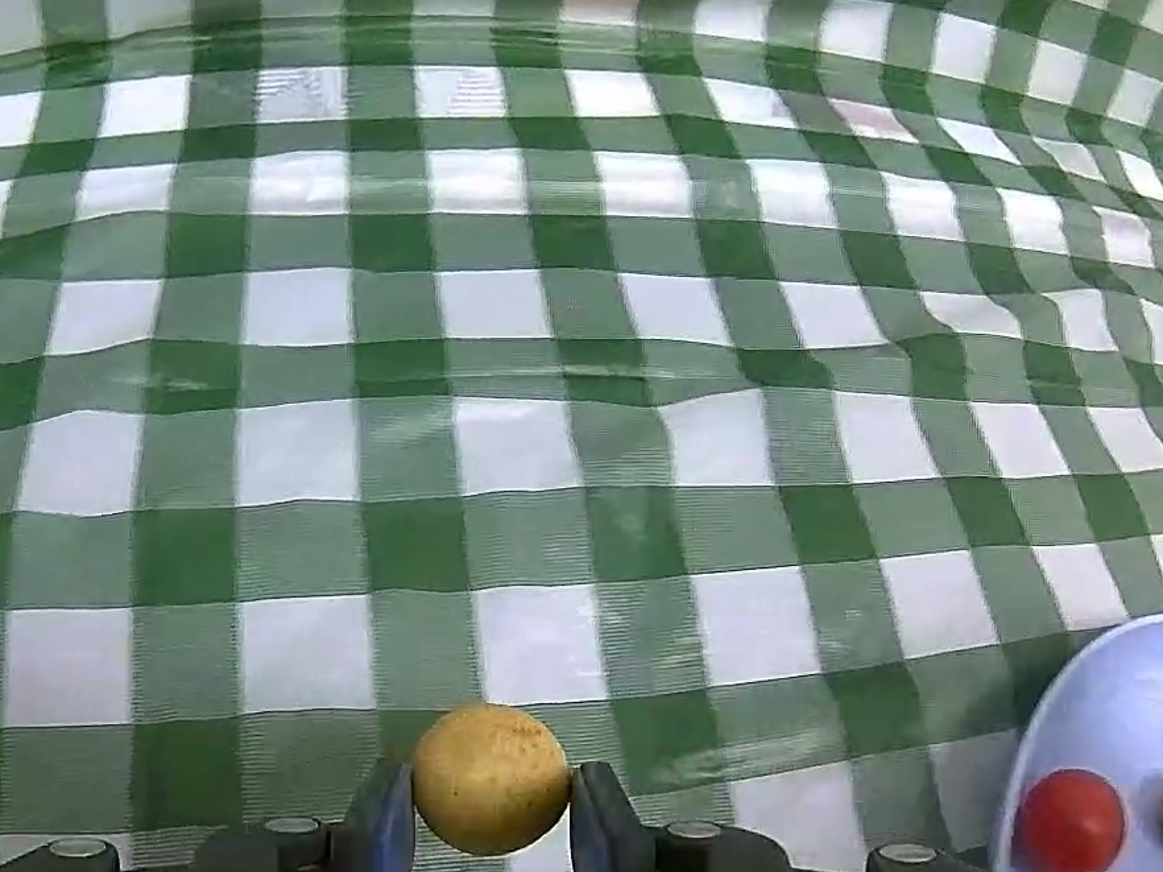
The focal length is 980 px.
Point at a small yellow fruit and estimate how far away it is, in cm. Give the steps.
Position in the image: (491, 771)
Edges: (490, 705), (490, 855)
Apparent size = 855 - 705 = 150 px
Physical size: about 2.3 cm
Depth = focal length * physical size / apparent size = 980 * 2.3 / 150 = 15.0 cm
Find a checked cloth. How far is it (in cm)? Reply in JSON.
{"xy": [703, 217], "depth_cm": 33.7}
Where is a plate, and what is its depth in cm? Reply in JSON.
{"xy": [1134, 705], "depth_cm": 25.7}
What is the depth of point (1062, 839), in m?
0.22
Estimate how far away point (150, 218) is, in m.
0.30
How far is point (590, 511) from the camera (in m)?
0.27
